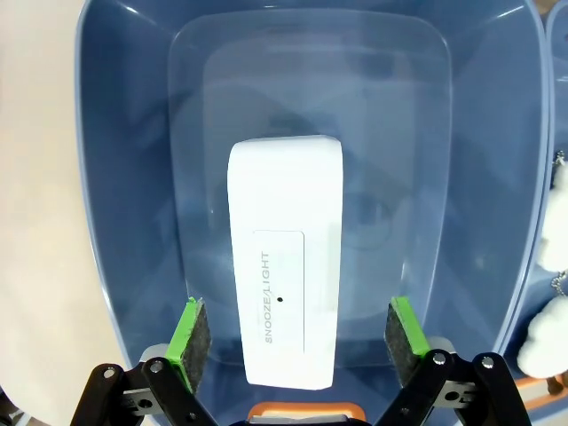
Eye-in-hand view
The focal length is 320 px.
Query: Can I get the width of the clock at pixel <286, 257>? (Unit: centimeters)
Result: 4.5 cm, roughly.
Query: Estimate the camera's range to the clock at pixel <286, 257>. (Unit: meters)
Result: That's 0.133 m.
